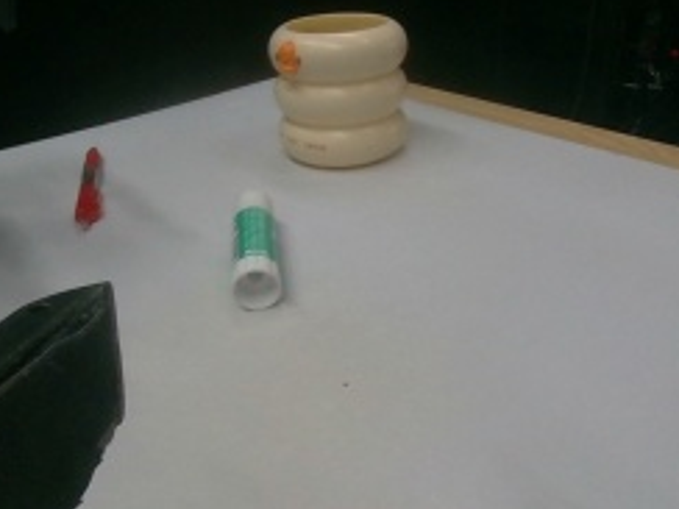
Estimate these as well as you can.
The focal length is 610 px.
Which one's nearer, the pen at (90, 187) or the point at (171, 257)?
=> the point at (171, 257)
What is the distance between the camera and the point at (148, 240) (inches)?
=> 15.2 inches
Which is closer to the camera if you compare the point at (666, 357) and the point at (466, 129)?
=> the point at (666, 357)
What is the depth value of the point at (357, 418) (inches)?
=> 9.6 inches
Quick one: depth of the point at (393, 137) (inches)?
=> 18.4 inches
